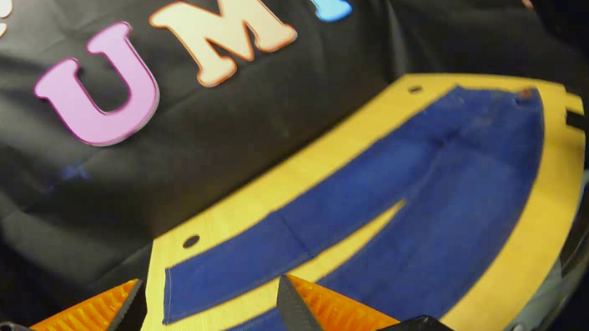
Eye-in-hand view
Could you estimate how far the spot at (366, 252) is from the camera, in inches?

16.2 in

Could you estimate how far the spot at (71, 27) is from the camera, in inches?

17.9 in

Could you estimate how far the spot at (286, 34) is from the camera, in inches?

30.7 in

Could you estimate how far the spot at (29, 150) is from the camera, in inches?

18.6 in

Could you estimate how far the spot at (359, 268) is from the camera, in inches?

15.2 in

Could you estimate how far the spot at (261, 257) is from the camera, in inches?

20.1 in

